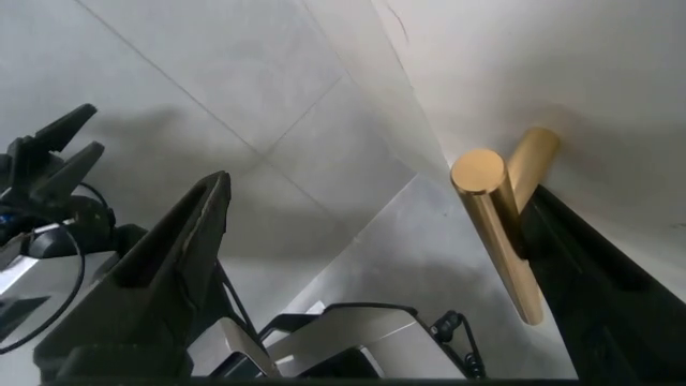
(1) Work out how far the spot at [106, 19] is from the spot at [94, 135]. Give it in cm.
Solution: about 14.9 centimetres
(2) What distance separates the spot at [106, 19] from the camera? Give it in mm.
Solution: about 365 millimetres
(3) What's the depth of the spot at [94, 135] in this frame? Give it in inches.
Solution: about 17.4 inches
